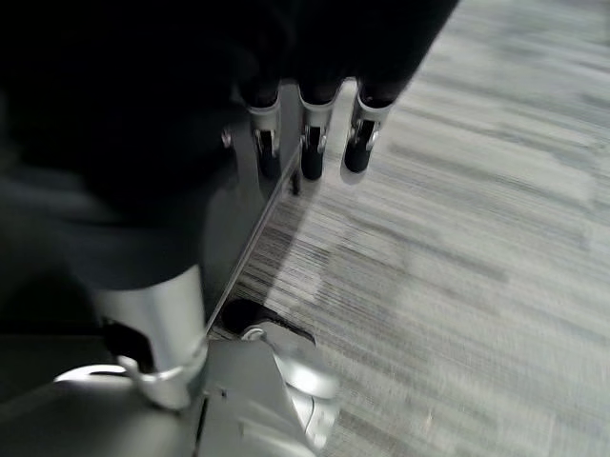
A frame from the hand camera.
[request] Which of point column 521, row 122 and point column 22, row 211 is at the front, depth-wise?
[reply] Point column 22, row 211 is closest.
[request] From where this photo was taken, how far away is point column 238, row 431 (inches)?
[reply] Estimated at 6.0 inches.
[request] Find the depth of point column 316, row 322. [inches]
[reply] Somewhere near 22.5 inches.
[request] i need the depth for point column 576, row 168
[inches]
[reply] Estimated at 25.3 inches.
[request] how far away is point column 576, row 168 from point column 312, row 307
[inches]
[reply] Approximately 25.1 inches.
[request] depth from camera for point column 477, row 223
[inches]
[reply] Approximately 24.3 inches.
[request] Tell me the distance from the viewpoint to point column 312, row 307. [inches]
[reply] 22.9 inches, roughly.
